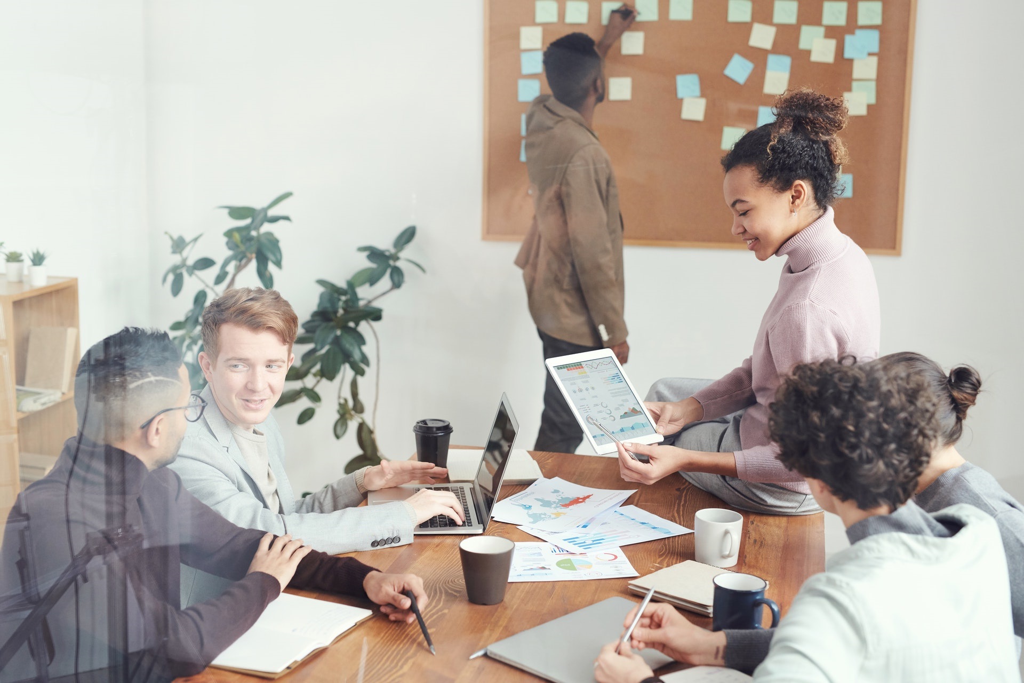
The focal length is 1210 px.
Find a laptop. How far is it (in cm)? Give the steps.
Location: (468, 491)
Opposite edges: (413, 531), (518, 432)
Span in pixels = sqrt((518 - 413)**2 + (531 - 432)**2) = 144 px
Actual span ~ 26.5 cm
Distance = focal length * actual span / span in pixels = 1210 * 26.5 / 144 = 222.7 cm
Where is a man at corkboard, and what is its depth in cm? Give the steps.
Location: (574, 219)
Opposite edges: (567, 450), (576, 35)
Span in pixels = sqrt((576 - 567)**2 + (450 - 35)**2) = 415 px
Actual span ~ 122.2 cm
Distance = focal length * actual span / span in pixels = 1210 * 122.2 / 415 = 356.3 cm
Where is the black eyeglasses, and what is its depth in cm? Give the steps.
Location: (189, 410)
Opposite edges: (140, 427), (205, 404)
Span in pixels = sqrt((205 - 140)**2 + (427 - 404)**2) = 69 px
Actual span ~ 12.1 cm
Distance = focal length * actual span / span in pixels = 1210 * 12.1 / 69 = 212.2 cm
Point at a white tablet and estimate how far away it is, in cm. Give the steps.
Location: (602, 398)
Opposite edges: (564, 355), (641, 442)
Span in pixels = sqrt((641 - 564)**2 + (442 - 355)**2) = 116 px
Actual span ~ 23.6 cm
Distance = focal length * actual span / span in pixels = 1210 * 23.6 / 116 = 246.2 cm
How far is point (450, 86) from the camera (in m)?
3.61
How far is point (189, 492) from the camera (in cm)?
201.1
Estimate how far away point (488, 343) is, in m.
3.77
